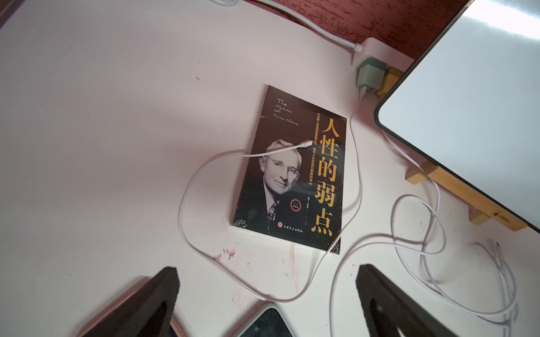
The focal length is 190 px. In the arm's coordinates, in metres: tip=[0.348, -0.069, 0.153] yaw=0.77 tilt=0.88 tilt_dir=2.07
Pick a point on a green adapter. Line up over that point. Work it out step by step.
Green adapter: pixel (369, 77)
Spot straight below the gripper: (231, 258)
Error right in the image: about 0.239 m
Error up in the image: about 0.291 m
Image right, in the arm's axes = (cos(yaw), sin(yaw)) = (cos(0.77), sin(0.77)) = (0.718, 0.696)
Image up, in the arm's axes = (-sin(yaw), cos(yaw)) = (-0.696, 0.718)
Move = error right * image right + error up * image up = 0.239 * (0.718, 0.696) + 0.291 * (-0.696, 0.718) = (-0.031, 0.375) m
New position = tip + move = (0.348, -0.069) + (-0.031, 0.375) = (0.317, 0.306) m
Distance to move = sqrt((-0.031)^2 + 0.375^2) = 0.376 m
Lined up before moving (within 0.02 m)? 0.376 >= 0.02, so no
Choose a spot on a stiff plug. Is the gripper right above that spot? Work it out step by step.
Stiff plug: pixel (306, 143)
Spot straight below the gripper: (231, 258)
Error right in the image: about 0.095 m
Error up in the image: about 0.141 m
Image right, in the arm's axes = (cos(yaw), sin(yaw)) = (cos(0.77), sin(0.77)) = (0.718, 0.696)
Image up, in the arm's axes = (-sin(yaw), cos(yaw)) = (-0.696, 0.718)
Move = error right * image right + error up * image up = 0.095 * (0.718, 0.696) + 0.141 * (-0.696, 0.718) = (-0.030, 0.167) m
New position = tip + move = (0.348, -0.069) + (-0.030, 0.167) = (0.318, 0.098) m
Distance to move = sqrt((-0.030)^2 + 0.167^2) = 0.170 m
Lined up (within 0.02 m)? 0.170 >= 0.02, so no
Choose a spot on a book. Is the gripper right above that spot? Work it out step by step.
Book: pixel (292, 187)
Spot straight below the gripper: (231, 258)
Error right in the image: about 0.074 m
Error up in the image: about 0.081 m
Image right, in the arm's axes = (cos(yaw), sin(yaw)) = (cos(0.77), sin(0.77)) = (0.718, 0.696)
Image up, in the arm's axes = (-sin(yaw), cos(yaw)) = (-0.696, 0.718)
Move = error right * image right + error up * image up = 0.074 * (0.718, 0.696) + 0.081 * (-0.696, 0.718) = (-0.003, 0.110) m
New position = tip + move = (0.348, -0.069) + (-0.003, 0.110) = (0.345, 0.041) m
Distance to move = sqrt((-0.003)^2 + 0.110^2) = 0.110 m
Lined up (within 0.02 m)? 0.110 >= 0.02, so no
